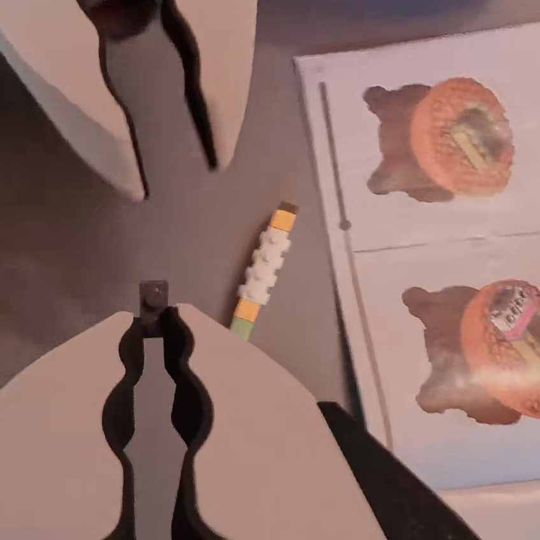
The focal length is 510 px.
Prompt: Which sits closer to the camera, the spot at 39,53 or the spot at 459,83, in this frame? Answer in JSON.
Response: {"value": "spot at 39,53"}

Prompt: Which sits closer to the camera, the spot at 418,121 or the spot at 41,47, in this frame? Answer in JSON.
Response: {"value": "spot at 41,47"}

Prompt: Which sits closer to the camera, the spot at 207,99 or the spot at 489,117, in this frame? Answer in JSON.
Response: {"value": "spot at 207,99"}

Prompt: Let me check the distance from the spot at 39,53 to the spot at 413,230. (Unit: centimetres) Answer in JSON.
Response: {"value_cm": 16.2}

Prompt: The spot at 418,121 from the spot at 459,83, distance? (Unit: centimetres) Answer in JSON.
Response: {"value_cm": 2.6}

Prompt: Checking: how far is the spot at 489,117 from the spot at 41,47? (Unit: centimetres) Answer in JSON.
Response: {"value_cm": 19.7}

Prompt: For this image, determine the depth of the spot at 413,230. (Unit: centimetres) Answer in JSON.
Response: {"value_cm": 23.8}

